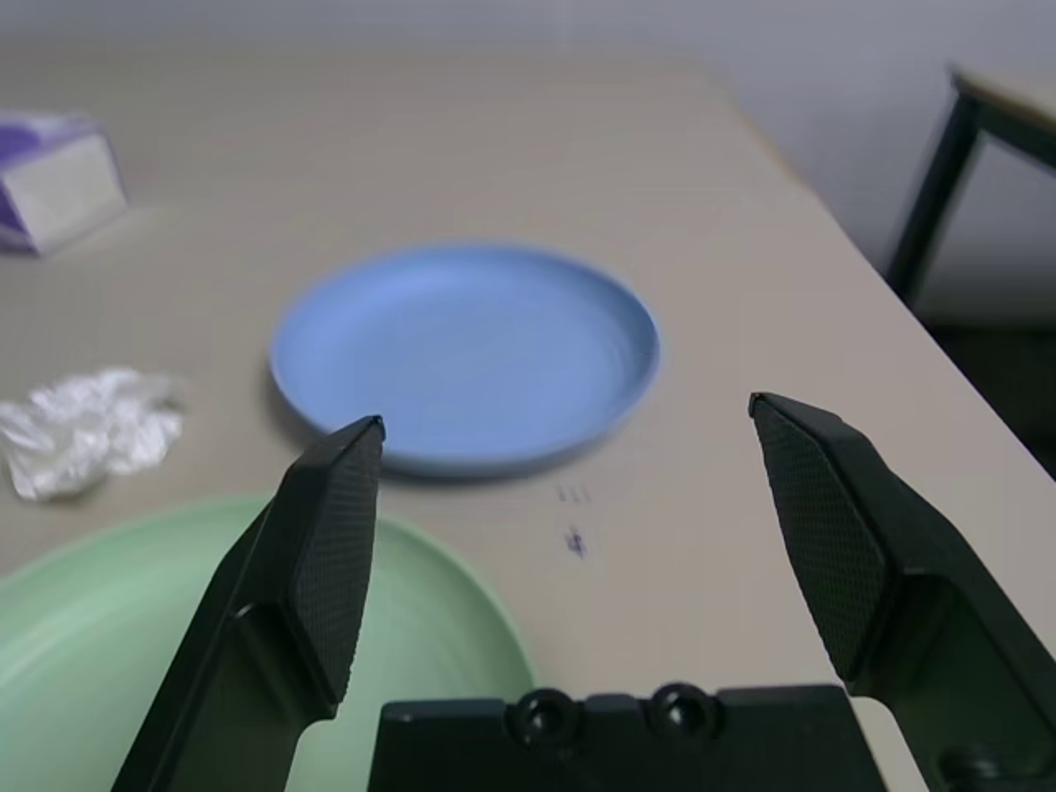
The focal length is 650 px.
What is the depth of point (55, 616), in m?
0.216
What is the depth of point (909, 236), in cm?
107.0
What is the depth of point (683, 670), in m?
0.210
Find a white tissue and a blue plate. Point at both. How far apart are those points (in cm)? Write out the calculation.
White tissue: pixel (86, 428), depth ≈ 26.3 cm
Blue plate: pixel (500, 355), depth ≈ 34.4 cm
Offset in the image plane ≈ 17.1 cm
Depth offset = 34.4 − 26.3 = 8.1 cm
Straight-line distance = √(offset in the image plane² + depth offset²) = √(17.1² + 8.1²) = 18.9 cm
